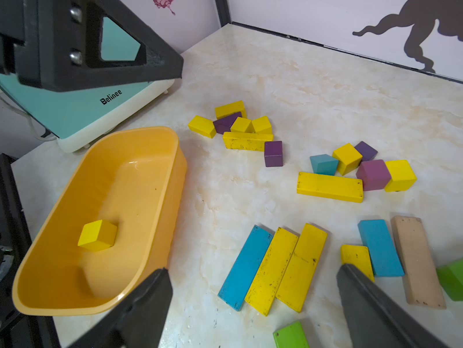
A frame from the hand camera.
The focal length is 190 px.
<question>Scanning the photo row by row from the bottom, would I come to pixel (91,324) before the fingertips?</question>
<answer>yes</answer>
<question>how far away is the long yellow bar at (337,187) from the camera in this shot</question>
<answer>28.0 cm</answer>
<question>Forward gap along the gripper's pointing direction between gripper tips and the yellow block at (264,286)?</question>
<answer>8.3 cm</answer>
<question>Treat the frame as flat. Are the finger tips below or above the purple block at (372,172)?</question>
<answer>below</answer>
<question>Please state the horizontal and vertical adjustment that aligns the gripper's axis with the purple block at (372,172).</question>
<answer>16.1 cm to the right, 3.8 cm down</answer>
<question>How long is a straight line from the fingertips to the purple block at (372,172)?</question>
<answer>24.2 cm</answer>
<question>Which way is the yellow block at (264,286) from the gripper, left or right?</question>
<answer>right</answer>
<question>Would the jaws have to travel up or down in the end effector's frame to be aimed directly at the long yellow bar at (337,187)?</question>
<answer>down</answer>
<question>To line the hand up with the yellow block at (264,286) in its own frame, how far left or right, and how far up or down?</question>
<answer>1.1 cm to the right, 13.0 cm down</answer>
